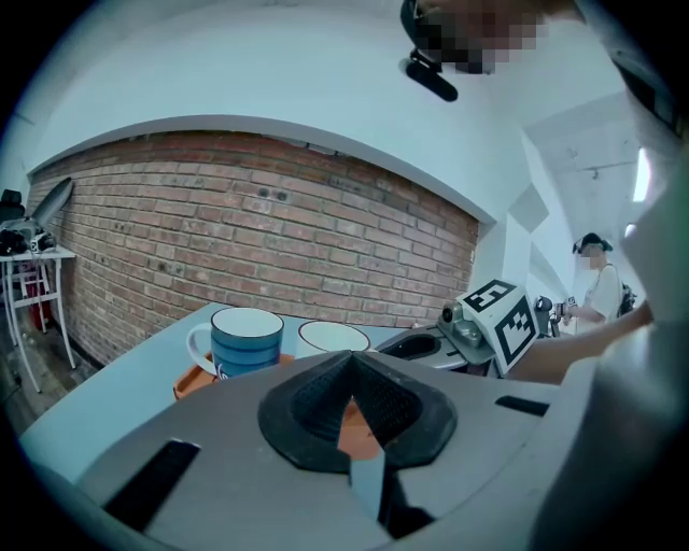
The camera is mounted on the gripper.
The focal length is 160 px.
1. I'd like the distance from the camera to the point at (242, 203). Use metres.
From the lens, the point at (242, 203) is about 0.507 metres away.
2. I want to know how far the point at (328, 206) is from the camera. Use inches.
Measured from the camera, the point at (328, 206) is 23.2 inches away.
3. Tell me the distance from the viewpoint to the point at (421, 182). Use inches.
The distance between the lens and the point at (421, 182) is 23.9 inches.
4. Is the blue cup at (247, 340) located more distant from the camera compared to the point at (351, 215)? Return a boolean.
false
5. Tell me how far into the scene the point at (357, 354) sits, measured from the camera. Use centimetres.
The z-distance from the camera to the point at (357, 354) is 10.1 centimetres.
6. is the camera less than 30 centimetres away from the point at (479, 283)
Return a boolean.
false
